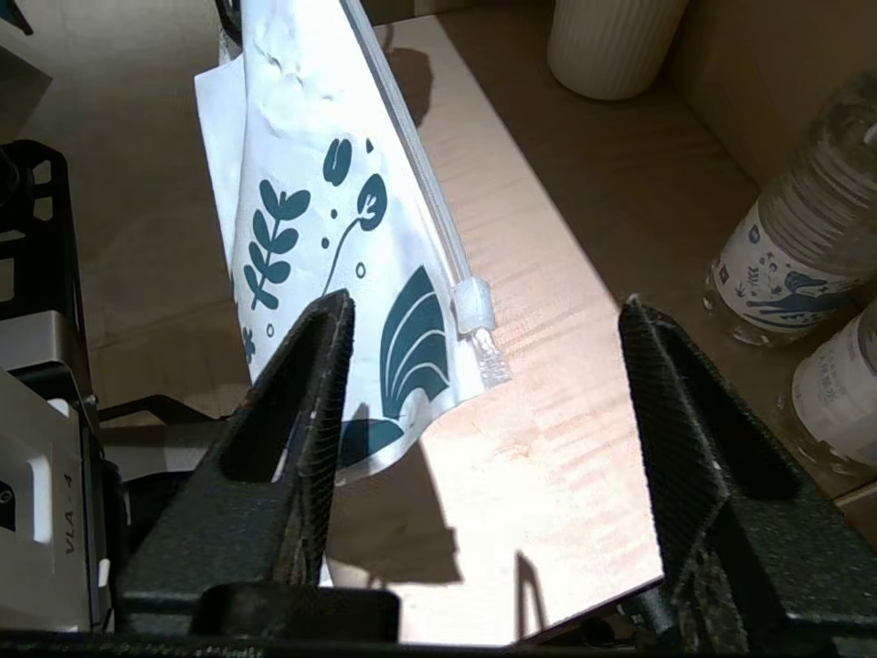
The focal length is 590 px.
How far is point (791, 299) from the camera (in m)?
0.310
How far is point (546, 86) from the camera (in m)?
0.479
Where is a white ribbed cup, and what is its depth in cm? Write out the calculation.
Location: (610, 46)
Edge pixels: (547, 50), (668, 50)
Apparent span = 668 − 547 = 121 px
True span ≈ 9.2 cm
Depth = focal length × true span / apparent span = 590 × 9.2 / 121 = 44.9 cm
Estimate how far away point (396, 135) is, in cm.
15.8
